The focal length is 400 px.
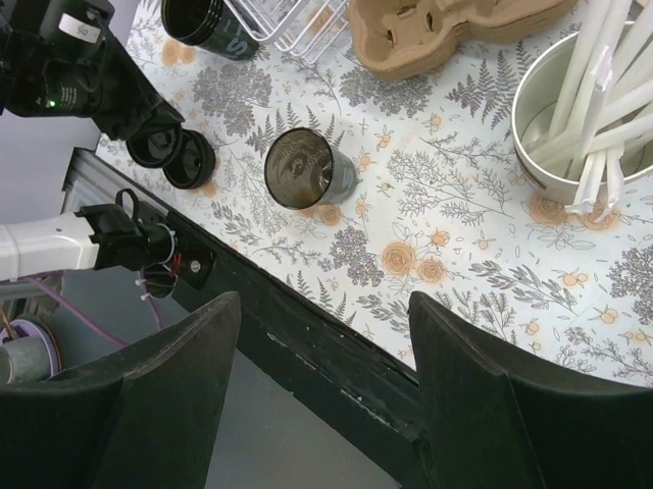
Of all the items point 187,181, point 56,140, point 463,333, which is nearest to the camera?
point 463,333

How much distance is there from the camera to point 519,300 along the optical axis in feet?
1.38

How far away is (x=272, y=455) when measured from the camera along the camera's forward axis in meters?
0.58

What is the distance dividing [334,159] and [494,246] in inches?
7.70

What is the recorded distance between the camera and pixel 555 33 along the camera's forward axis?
398mm

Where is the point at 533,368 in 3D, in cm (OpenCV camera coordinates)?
(4.0, 2.3, 7.8)

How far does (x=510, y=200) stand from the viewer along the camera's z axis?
42.2 cm

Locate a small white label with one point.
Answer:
[78,24]

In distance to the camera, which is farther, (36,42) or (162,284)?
(162,284)

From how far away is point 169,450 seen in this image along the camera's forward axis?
3.34 inches

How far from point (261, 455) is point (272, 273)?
274mm

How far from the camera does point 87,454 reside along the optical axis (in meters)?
0.06

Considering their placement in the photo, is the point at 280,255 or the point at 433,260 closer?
the point at 433,260

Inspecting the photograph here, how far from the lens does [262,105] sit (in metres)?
0.57

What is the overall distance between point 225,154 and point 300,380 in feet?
1.14

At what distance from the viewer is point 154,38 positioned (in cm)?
67.2

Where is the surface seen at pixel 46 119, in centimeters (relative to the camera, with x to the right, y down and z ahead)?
(-50.2, -23.2, 70.9)

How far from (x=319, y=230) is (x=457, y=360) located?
44.2cm
